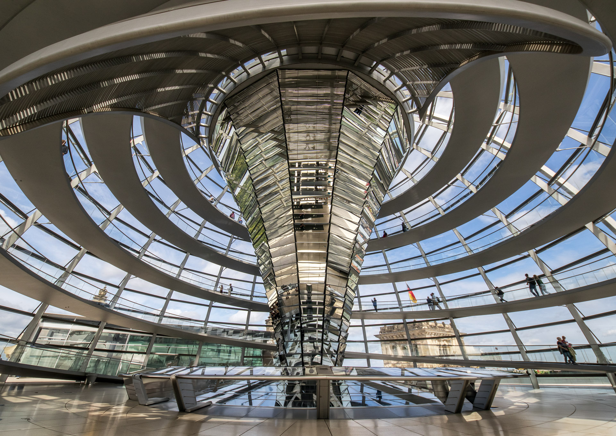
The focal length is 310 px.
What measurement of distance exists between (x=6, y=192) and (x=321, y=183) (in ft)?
52.0

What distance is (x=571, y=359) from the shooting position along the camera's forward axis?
15.0 m

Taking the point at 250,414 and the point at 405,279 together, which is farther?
the point at 405,279

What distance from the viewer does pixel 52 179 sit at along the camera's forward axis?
1212cm

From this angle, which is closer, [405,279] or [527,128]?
[527,128]

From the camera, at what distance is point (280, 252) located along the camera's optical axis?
1409 cm

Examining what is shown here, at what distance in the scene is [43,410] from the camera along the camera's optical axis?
7203 millimetres

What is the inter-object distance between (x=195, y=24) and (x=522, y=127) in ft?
44.1

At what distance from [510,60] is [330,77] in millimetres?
5587

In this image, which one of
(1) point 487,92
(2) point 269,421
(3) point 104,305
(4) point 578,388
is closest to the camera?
(2) point 269,421

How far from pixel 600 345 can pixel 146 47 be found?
2086cm

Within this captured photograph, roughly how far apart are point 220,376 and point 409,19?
935 centimetres

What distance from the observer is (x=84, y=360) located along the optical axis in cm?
1622

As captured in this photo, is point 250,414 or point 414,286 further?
point 414,286

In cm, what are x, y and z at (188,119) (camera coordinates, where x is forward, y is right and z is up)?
(1141, -441, 364)

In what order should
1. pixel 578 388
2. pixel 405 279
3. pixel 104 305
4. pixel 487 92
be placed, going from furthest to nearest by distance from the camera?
pixel 405 279, pixel 104 305, pixel 578 388, pixel 487 92

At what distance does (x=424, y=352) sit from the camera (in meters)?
21.6

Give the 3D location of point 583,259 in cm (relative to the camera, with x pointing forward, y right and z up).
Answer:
(1778, 1584, -237)

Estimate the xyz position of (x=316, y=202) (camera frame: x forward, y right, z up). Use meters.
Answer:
(13.07, 0.37, 0.67)

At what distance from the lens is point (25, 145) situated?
34.3 ft

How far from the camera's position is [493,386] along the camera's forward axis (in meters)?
7.87

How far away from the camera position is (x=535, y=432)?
554 cm

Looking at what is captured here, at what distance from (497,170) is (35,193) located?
68.6 ft
